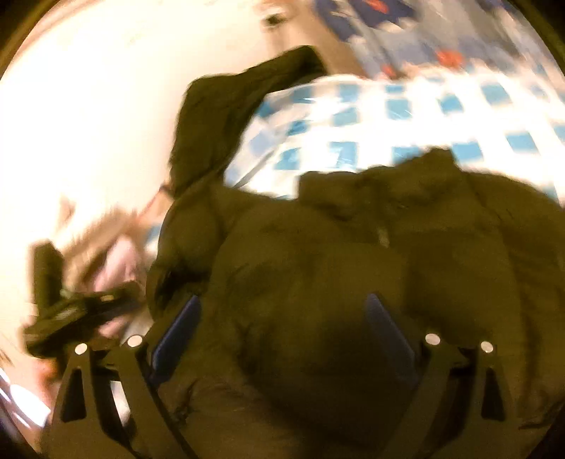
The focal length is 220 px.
| depth at the surface at 198,129 (millimetres) | 564 |
| depth at the surface at 348,137 (millimetres) | 360 |
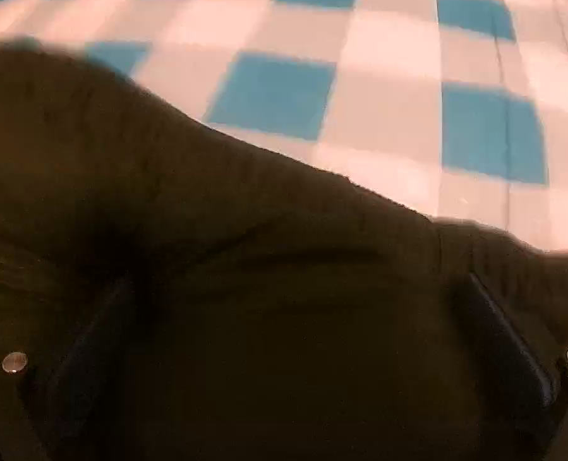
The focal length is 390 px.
| depth at the surface at 533,11 (millimetres) | 193 |
| depth at the surface at 451,123 (millimetres) | 167 |
